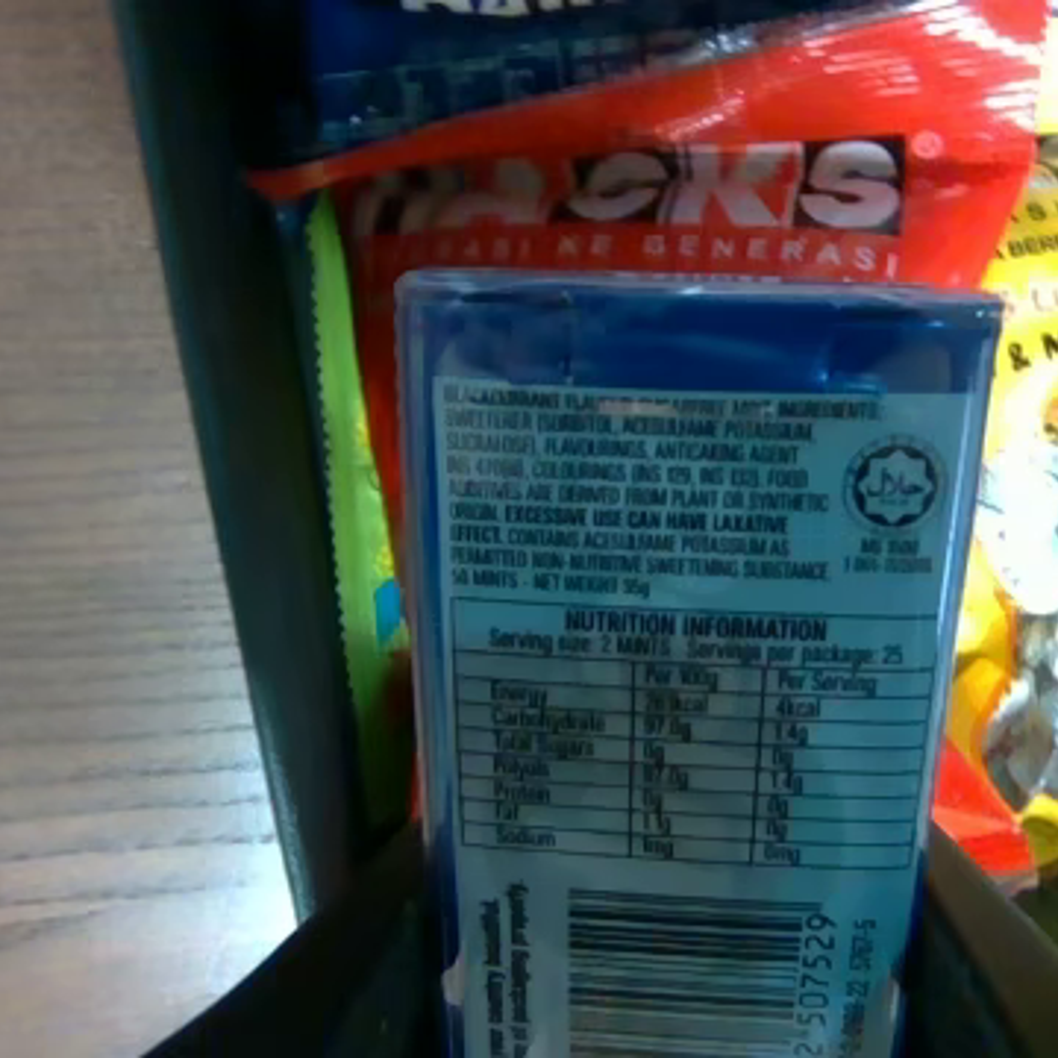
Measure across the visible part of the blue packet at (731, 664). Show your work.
True size ≈ 3.6 cm
Edge pixels: (415, 664), (950, 664)
Apparent size = 950 - 415 = 535 px
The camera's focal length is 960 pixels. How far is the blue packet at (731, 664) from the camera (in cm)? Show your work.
Distance = focal length × true size / apparent size = 960 × 3.6 / 535 = 6.5 cm
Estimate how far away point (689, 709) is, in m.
0.065
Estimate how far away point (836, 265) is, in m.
0.132
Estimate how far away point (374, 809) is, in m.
0.166
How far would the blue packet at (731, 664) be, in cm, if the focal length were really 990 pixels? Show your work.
Distance = focal length × true size / apparent size = 990 × 3.6 / 535 = 6.7 cm
